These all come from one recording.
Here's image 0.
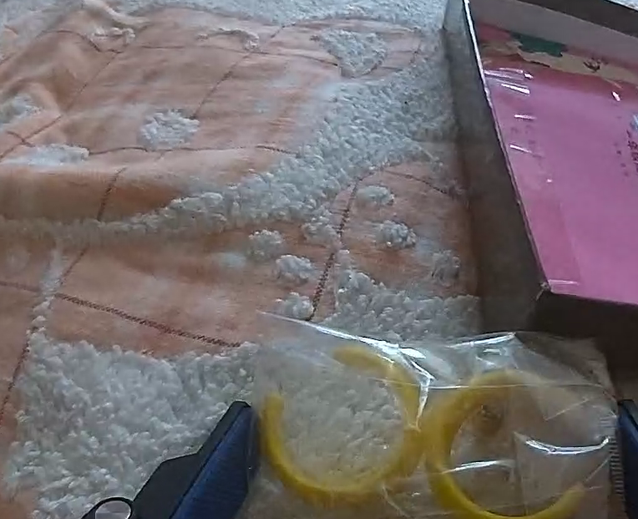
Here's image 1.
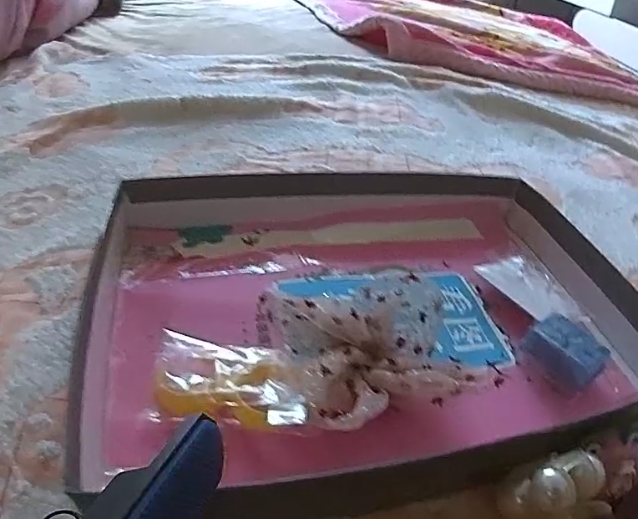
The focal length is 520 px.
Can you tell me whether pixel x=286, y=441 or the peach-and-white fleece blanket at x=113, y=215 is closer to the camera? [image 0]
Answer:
pixel x=286, y=441
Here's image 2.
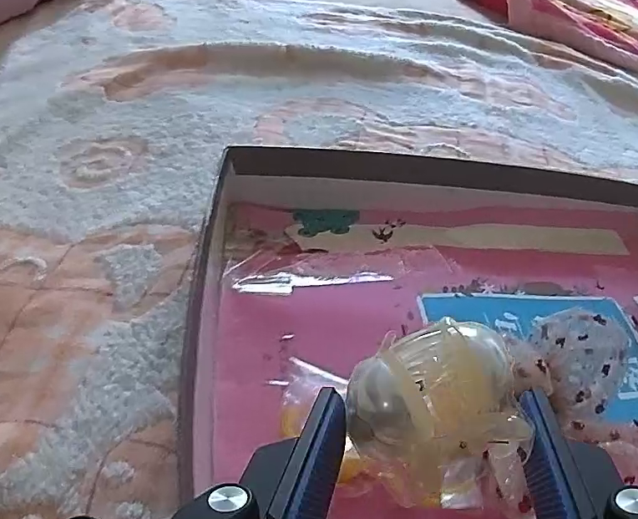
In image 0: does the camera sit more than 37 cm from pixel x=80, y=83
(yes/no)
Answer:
no
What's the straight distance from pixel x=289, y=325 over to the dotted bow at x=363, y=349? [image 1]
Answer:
roughly 4 cm
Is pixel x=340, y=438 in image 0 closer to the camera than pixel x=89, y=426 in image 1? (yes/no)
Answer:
yes
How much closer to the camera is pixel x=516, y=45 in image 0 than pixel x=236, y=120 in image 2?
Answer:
12 cm
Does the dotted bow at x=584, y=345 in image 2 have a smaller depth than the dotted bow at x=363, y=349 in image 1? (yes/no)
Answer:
yes
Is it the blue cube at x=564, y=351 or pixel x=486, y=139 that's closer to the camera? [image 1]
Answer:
the blue cube at x=564, y=351
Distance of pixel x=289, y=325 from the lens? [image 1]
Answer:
roughly 24 cm
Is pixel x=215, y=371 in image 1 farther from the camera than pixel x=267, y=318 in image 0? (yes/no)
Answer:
yes
